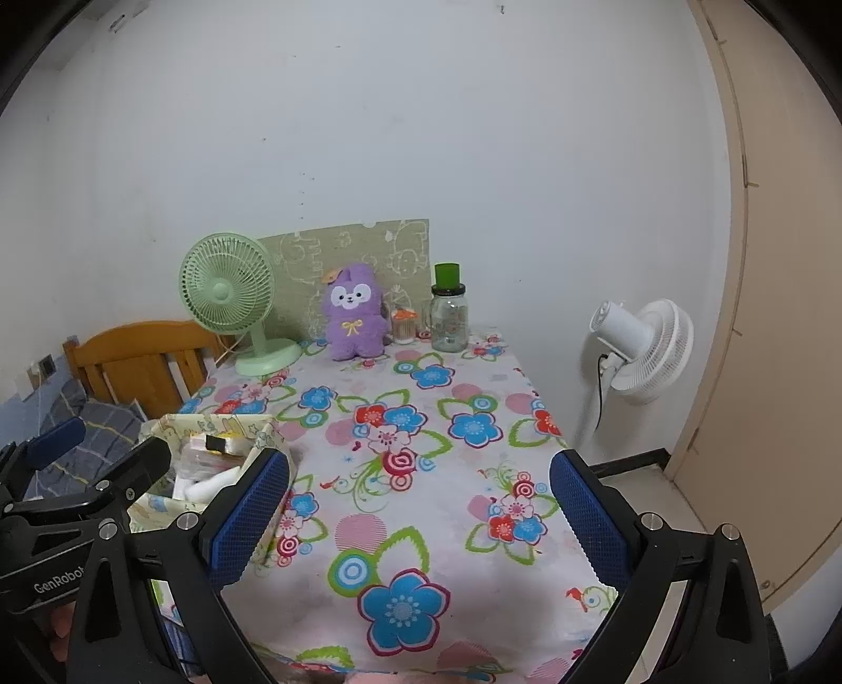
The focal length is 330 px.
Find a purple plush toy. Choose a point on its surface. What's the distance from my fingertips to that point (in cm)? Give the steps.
Where the fingertips would meet: pixel (420, 449), depth ≈ 12.9 cm
Purple plush toy: pixel (352, 300), depth ≈ 69.0 cm
Forward = object depth - fingertip depth = 69.0 - 12.9 = 56.1 cm
Right of the fingertips ≈ -14.4 cm
Down from the fingertips ≈ -16.7 cm
Total distance = sqrt(forward^2 + right^2 + down^2) = sqrt(56.1^2 + (-14.4)^2 + (-16.7)^2) = 60.3 cm
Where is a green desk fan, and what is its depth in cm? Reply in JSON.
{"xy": [226, 276], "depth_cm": 52.6}
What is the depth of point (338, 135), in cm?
60.4
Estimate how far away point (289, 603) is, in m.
0.23
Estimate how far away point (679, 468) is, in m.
0.99
